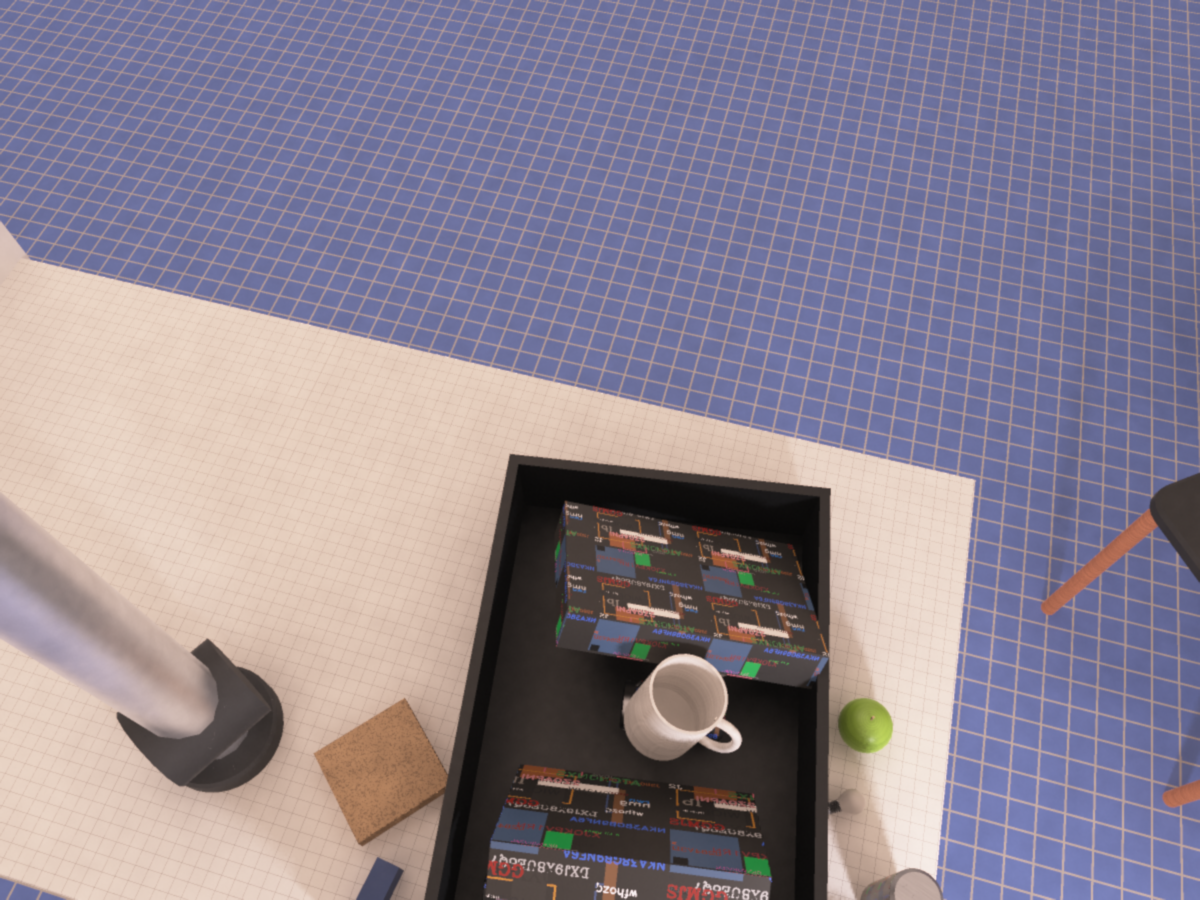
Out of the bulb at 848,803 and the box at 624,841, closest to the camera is the box.
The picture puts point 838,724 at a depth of 45.1 in.
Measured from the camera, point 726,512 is 49.6 in away.
